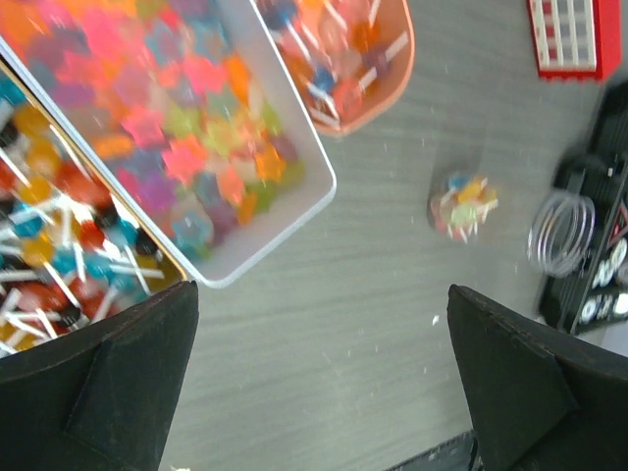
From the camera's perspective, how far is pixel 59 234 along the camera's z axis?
22.3 cm

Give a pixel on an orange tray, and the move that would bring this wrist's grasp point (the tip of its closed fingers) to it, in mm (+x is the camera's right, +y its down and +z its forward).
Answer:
(344, 59), offset (18, -136, 132)

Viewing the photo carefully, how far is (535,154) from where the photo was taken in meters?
0.47

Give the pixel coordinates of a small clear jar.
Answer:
(462, 204)

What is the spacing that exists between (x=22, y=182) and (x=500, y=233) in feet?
1.46

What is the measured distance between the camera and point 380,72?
0.945ft

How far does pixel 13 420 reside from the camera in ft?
0.21

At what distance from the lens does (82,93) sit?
207 mm

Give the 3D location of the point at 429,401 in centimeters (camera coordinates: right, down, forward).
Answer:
(13.8, 19.9, 49.9)

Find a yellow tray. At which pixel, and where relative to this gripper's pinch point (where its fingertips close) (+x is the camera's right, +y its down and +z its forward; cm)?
[1,227], offset (-15.4, -2.3, 6.0)

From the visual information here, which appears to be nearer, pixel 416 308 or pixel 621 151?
pixel 416 308

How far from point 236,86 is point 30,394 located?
0.21m

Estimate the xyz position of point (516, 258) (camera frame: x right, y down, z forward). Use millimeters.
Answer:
(249, 28, 509)

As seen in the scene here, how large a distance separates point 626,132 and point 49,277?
59.2cm

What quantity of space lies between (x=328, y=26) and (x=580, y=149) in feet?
1.34

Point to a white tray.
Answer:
(178, 128)

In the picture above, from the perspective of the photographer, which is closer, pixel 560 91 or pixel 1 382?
pixel 1 382

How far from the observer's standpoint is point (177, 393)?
5.12 inches

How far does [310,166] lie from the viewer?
10.23 inches

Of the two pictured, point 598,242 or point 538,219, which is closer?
point 538,219

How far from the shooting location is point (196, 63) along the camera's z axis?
0.23 metres
